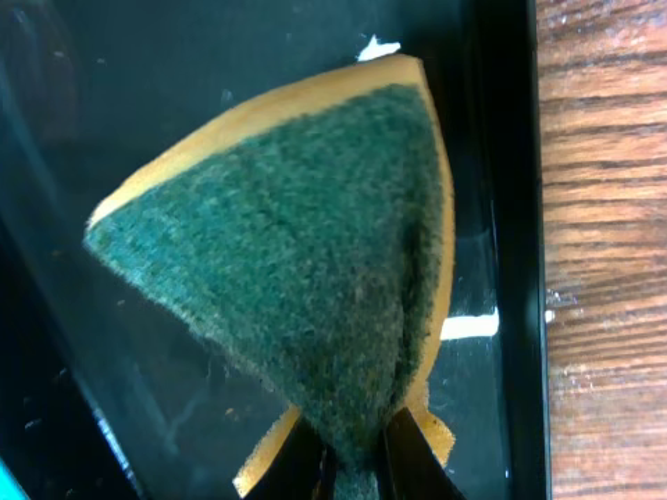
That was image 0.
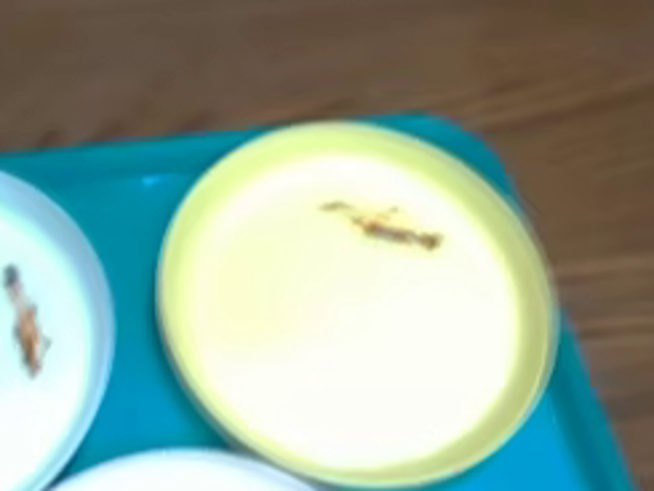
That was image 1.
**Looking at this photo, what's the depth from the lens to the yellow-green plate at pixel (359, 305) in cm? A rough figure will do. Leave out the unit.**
43

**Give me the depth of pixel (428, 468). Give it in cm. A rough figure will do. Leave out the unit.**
39

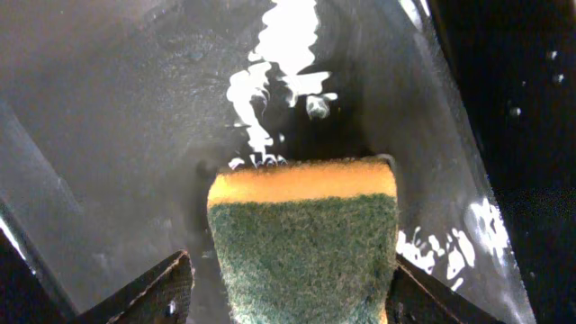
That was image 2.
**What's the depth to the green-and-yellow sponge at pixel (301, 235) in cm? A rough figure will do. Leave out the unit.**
8

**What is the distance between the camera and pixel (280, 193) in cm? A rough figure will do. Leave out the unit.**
8

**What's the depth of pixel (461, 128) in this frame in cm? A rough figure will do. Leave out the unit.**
10

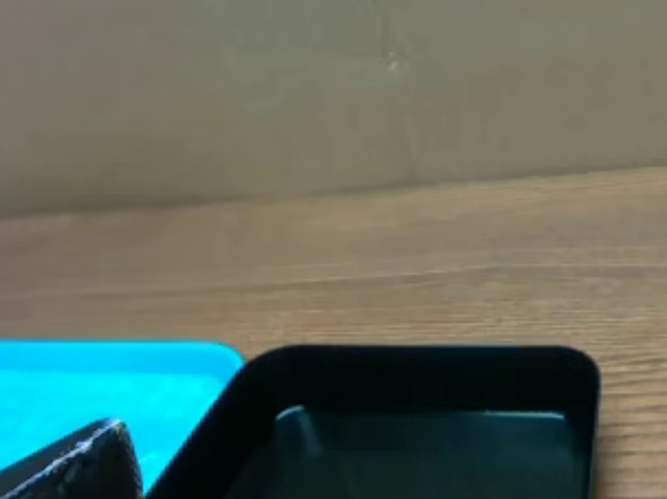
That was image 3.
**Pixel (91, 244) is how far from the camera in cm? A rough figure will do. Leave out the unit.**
72

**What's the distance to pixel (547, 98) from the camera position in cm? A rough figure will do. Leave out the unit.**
57

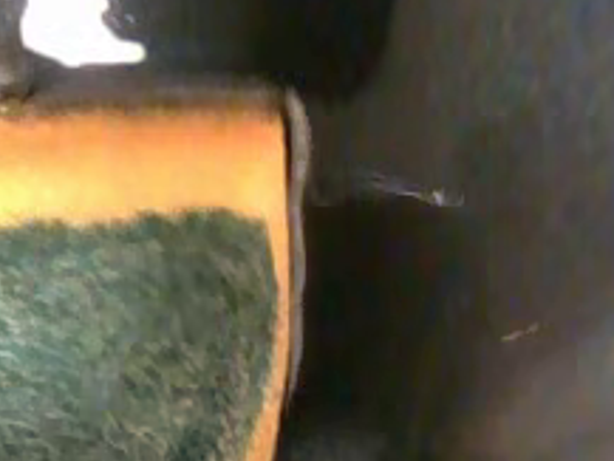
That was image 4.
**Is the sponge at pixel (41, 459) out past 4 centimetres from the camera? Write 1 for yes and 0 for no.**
1

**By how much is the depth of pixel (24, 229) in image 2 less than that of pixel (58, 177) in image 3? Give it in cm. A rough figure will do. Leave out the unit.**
68

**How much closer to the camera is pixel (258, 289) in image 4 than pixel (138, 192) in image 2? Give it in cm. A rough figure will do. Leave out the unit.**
4

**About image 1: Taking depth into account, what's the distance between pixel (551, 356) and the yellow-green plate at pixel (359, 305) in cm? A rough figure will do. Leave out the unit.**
9

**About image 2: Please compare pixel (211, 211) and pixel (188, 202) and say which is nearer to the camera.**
pixel (211, 211)

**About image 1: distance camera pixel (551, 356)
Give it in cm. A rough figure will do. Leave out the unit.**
42

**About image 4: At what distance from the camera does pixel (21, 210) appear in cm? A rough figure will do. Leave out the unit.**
7

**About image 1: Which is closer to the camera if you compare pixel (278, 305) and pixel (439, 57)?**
pixel (278, 305)

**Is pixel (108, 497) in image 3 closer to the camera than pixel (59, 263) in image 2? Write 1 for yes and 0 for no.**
1

